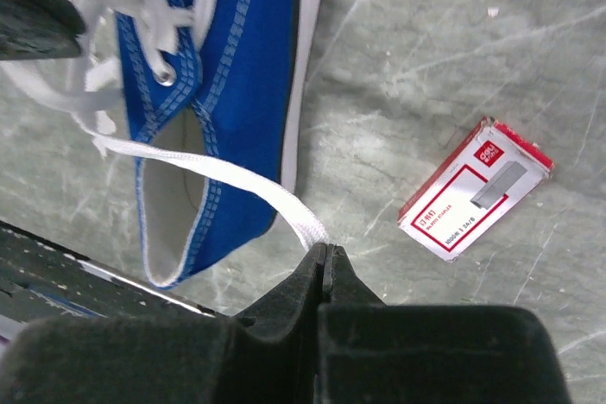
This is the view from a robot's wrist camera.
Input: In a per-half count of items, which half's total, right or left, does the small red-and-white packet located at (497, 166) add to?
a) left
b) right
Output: b
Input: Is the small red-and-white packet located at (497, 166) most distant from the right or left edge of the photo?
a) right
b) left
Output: b
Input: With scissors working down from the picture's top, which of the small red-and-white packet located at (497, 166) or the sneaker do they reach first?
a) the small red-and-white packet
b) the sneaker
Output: b
